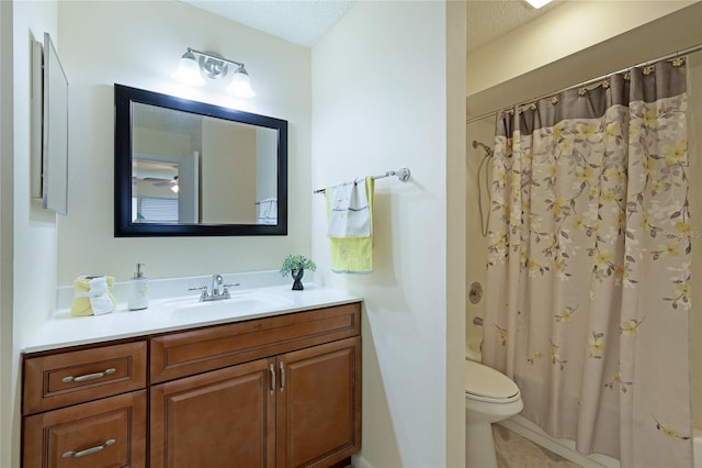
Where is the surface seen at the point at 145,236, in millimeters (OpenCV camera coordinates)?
(-1056, 14, 1666)

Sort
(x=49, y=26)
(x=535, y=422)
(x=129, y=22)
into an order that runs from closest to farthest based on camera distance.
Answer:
(x=49, y=26) → (x=129, y=22) → (x=535, y=422)

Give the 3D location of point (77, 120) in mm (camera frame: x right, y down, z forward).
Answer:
(-1285, -533, 1523)

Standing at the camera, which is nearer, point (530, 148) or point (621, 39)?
point (621, 39)

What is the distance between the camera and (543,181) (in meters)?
1.96

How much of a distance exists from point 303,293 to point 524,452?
5.18 ft

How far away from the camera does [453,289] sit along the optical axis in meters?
1.30

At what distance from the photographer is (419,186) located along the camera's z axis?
4.58 ft

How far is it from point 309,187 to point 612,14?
1.78 metres

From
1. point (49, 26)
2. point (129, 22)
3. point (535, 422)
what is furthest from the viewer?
point (535, 422)

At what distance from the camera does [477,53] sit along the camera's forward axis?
2090 millimetres

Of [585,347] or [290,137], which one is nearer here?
[585,347]

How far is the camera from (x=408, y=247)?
147cm

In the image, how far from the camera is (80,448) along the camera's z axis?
3.43 feet

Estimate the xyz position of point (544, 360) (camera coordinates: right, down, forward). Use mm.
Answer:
(1171, 766, 1962)

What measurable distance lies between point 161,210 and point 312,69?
1353 mm

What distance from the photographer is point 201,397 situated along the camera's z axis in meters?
1.26

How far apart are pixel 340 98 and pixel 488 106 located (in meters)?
1.06

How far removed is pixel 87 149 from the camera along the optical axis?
5.07 feet

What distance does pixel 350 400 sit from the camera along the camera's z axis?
167 cm

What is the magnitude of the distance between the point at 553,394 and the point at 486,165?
1711mm

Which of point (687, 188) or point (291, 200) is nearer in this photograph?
point (687, 188)

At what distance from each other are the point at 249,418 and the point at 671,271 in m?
2.00
